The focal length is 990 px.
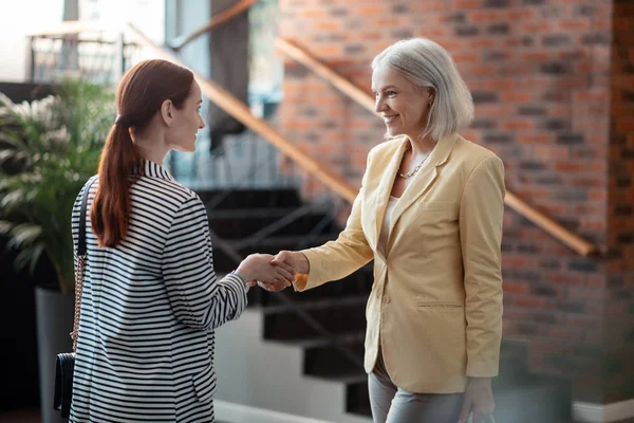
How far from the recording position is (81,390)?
7.59 feet

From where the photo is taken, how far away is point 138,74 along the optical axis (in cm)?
223

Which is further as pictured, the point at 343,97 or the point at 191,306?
the point at 343,97

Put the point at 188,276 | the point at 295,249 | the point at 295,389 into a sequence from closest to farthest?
the point at 188,276
the point at 295,389
the point at 295,249

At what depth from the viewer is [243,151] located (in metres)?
8.38

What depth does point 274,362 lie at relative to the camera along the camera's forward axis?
5.11m

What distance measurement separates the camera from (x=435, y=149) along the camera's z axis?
2.46 metres

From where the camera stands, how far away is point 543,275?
5.43m

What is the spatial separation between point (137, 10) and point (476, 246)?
7510mm

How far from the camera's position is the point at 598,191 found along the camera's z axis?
17.1 feet

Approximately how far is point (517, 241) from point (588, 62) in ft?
3.41

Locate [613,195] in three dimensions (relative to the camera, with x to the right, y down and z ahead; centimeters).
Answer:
(156, -9, 521)

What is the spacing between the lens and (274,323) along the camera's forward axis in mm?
5289

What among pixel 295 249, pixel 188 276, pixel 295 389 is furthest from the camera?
pixel 295 249

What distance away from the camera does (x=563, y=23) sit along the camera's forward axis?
5285 millimetres

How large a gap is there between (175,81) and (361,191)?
0.65 m

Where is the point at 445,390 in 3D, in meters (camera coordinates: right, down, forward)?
(0.31, 0.44, 2.43)

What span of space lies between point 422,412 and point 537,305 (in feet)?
10.4

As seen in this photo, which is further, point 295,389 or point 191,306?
point 295,389

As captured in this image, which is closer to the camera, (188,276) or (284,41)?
(188,276)

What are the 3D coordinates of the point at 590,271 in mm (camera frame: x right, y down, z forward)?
(1444, 316, 5250)

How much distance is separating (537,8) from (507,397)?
6.87ft

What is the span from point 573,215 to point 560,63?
2.65 feet
